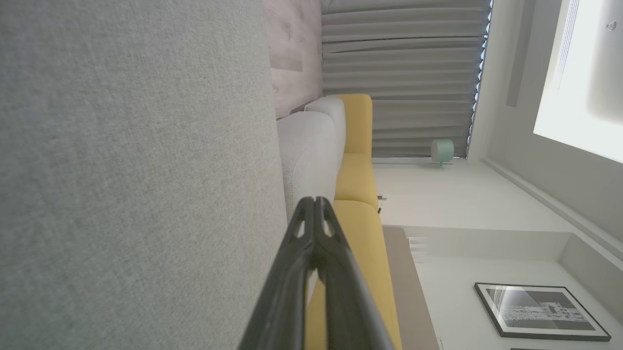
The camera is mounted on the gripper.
> Which is further off, the spot at pixel (466,80) or the spot at pixel (189,305)? Reply in plain English.
In this photo, of the spot at pixel (466,80) and the spot at pixel (189,305), the more distant one is the spot at pixel (466,80).
> Which is further off, the spot at pixel (430,134) or the spot at pixel (93,206)? Reply in plain English.
In this photo, of the spot at pixel (430,134) and the spot at pixel (93,206), the more distant one is the spot at pixel (430,134).
> Which is further off, the spot at pixel (359,190) or the spot at pixel (176,318)? Reply in plain English.
In this photo, of the spot at pixel (359,190) and the spot at pixel (176,318), the more distant one is the spot at pixel (359,190).
> Depth of the spot at pixel (184,311) from the viewer? Reply in plain English.
The camera is separated from the spot at pixel (184,311) by 6.4 inches.
> The spot at pixel (184,311) is how far from the spot at pixel (466,80)? Reply in plain English.
As the crow flies, the spot at pixel (466,80) to the spot at pixel (184,311) is 153.9 inches.
